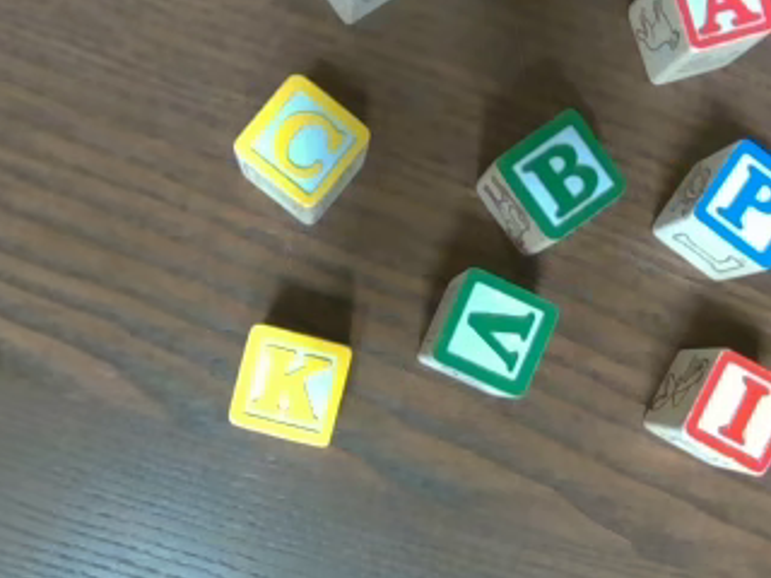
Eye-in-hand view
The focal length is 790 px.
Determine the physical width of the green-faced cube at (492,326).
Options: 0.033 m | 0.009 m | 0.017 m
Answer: 0.033 m
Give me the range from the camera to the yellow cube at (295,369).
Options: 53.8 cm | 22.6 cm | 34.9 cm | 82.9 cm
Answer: 22.6 cm
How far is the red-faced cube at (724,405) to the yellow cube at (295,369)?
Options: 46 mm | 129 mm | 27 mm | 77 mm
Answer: 129 mm
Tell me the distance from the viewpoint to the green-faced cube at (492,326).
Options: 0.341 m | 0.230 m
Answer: 0.230 m
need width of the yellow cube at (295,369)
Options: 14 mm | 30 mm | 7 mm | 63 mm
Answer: 30 mm
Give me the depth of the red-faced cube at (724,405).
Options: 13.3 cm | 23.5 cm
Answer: 23.5 cm
